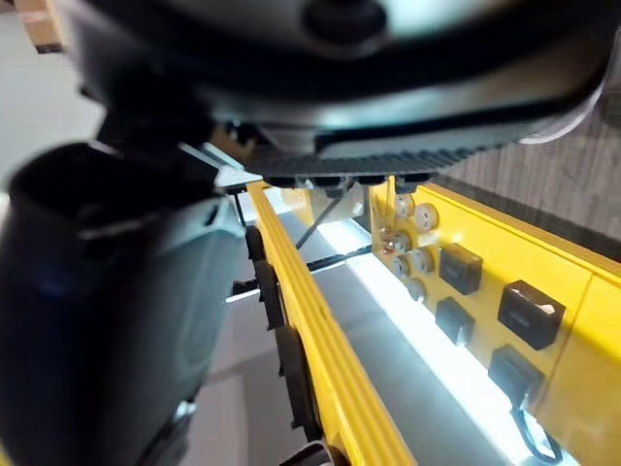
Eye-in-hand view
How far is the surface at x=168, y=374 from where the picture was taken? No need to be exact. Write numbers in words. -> six centimetres
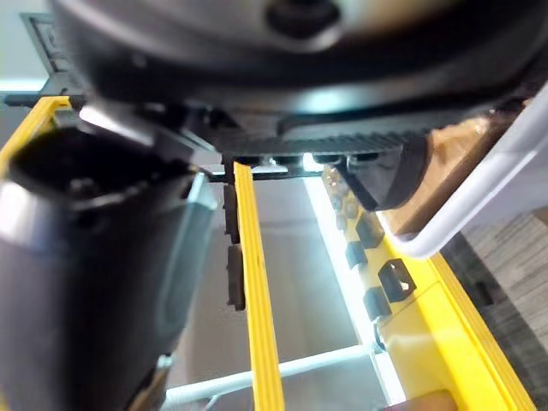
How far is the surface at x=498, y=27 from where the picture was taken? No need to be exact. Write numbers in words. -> four centimetres
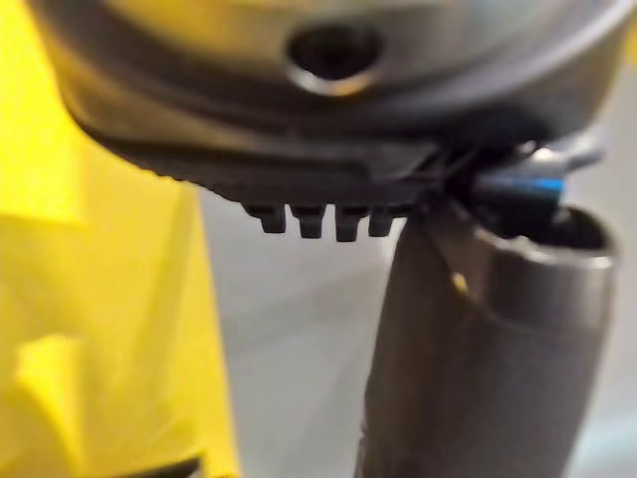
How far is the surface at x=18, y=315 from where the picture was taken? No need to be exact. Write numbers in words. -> seventeen centimetres
